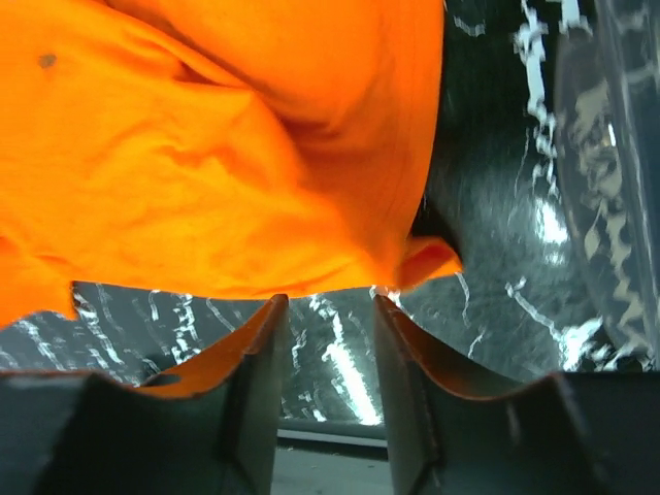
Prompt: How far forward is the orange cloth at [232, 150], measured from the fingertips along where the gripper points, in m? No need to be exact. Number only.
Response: 0.12

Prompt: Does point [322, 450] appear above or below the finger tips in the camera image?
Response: below

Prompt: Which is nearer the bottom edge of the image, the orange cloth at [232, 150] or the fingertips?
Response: the fingertips

